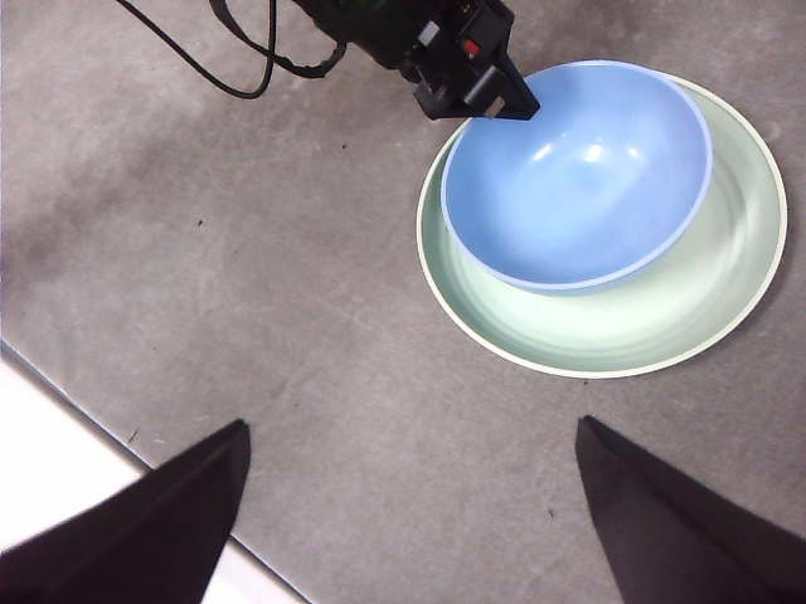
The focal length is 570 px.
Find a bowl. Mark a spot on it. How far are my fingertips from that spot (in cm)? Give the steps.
Where the fingertips would meet: at (417, 436), depth ≈ 12.3 cm
Bowl: at (578, 171), depth ≈ 35.2 cm
Forward = object depth - fingertip depth = 35.2 - 12.3 = 22.9 cm
Right of the fingertips ≈ 10.1 cm
Down from the fingertips ≈ -10.9 cm
Distance = √(forward² + right² + down²) = √(22.9² + 10.1² + (-10.9)²) = 27.3 cm
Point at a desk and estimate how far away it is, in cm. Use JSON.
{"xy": [190, 252], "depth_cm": 41.6}
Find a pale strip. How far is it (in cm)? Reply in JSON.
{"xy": [51, 478], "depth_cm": 37.3}
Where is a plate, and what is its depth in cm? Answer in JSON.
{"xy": [680, 316], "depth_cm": 31.1}
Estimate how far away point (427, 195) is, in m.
0.36
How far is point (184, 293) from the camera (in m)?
0.40
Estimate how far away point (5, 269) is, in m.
0.46
